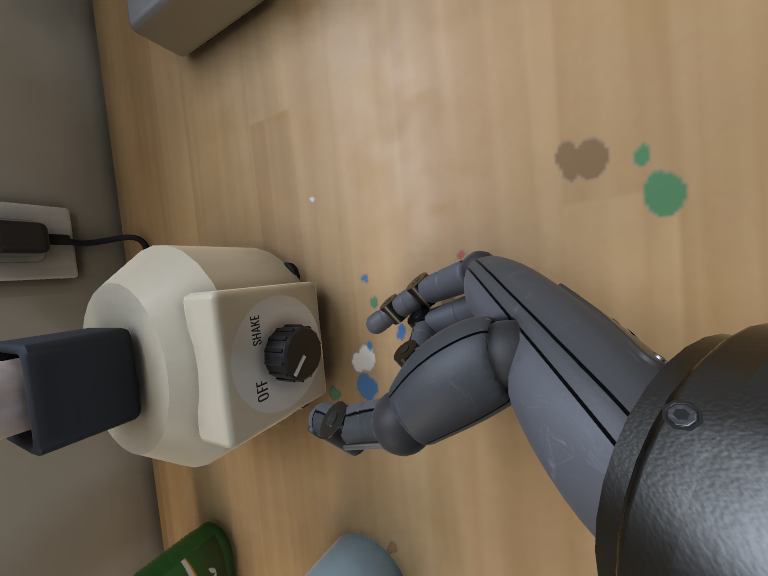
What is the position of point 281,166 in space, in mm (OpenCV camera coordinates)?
(-77, -91, 236)

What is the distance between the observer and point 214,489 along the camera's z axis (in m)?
0.315

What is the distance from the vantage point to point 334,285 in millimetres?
222

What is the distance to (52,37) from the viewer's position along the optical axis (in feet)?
1.047

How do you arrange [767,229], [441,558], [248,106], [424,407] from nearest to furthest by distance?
[424,407] < [767,229] < [441,558] < [248,106]

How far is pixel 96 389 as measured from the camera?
0.152m

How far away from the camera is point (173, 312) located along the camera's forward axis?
6.46 inches

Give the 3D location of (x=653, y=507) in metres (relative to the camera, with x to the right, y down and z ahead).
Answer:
(0.033, 0.027, 0.038)

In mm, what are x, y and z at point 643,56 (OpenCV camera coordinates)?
(110, -98, 134)

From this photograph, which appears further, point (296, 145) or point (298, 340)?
point (296, 145)

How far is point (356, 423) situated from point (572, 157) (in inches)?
5.96

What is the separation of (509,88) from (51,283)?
0.428 meters

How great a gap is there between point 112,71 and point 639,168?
19.09 inches

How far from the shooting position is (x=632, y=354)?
61mm

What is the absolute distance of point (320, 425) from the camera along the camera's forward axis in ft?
0.402

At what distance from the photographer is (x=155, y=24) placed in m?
0.234

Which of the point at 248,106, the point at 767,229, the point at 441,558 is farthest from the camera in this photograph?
the point at 248,106

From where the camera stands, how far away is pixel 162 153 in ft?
1.008

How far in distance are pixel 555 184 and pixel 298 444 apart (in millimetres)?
253

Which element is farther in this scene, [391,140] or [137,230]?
[137,230]

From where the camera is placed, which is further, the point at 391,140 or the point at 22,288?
the point at 22,288

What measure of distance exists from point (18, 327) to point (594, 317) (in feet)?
1.444

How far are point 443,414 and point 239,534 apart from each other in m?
0.337
